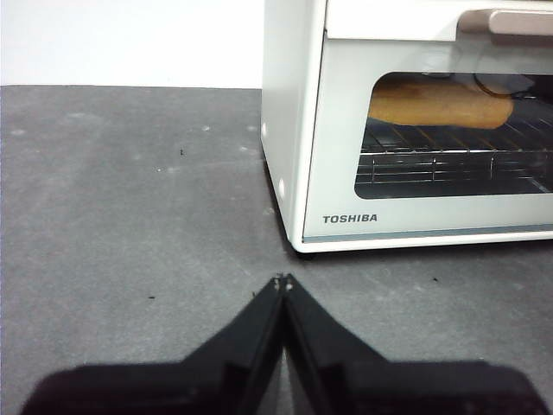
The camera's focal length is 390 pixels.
[request] The surface at [107, 167] closer than 70 cm to the lens? Write 1 for yes and 0 for no.
[reply] 1
[request] Identify whichever of the surface at [85, 271] and the surface at [342, 26] lies farther from the camera.
[reply] My answer is the surface at [85, 271].
[request] Please tell me the depth of the surface at [314, 145] as seen from the camera. Roughly is fine.
[reply] Roughly 25 cm from the viewpoint.
[request] What depth does the camera see the surface at [62, 46] at? Roughly is fine.
[reply] The depth is 63 cm.
[request] Compared with the surface at [122, 207], is the surface at [3, 124] farther from the camera? Write 1 for yes and 0 for no.
[reply] 1
